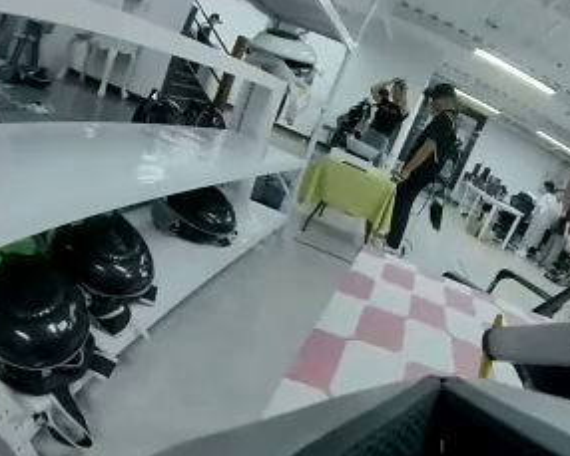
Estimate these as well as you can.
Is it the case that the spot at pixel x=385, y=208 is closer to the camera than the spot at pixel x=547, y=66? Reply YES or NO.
YES
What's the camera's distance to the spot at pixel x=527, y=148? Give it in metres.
3.61
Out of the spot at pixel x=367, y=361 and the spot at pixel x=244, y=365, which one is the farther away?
spot at pixel x=244, y=365
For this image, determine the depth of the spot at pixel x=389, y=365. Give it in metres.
0.31
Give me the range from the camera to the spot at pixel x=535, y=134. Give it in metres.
3.53
